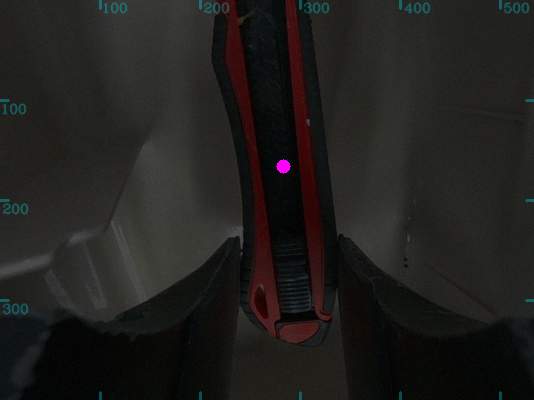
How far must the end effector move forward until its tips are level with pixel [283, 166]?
0.3 inches
